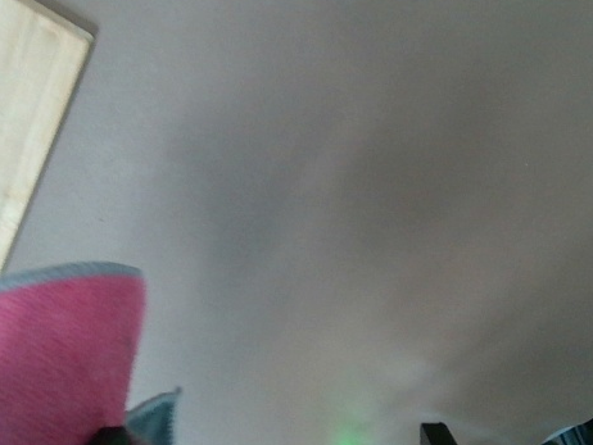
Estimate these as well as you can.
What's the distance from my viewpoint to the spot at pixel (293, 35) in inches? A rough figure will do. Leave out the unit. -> 17
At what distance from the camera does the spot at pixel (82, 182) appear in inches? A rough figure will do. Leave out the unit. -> 20
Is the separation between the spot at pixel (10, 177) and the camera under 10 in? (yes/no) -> No.
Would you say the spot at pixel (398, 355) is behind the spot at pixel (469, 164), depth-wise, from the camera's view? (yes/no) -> Yes.
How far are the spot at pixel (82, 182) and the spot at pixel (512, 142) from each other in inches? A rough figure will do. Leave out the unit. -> 17
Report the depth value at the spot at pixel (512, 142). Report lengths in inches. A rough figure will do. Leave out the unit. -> 19
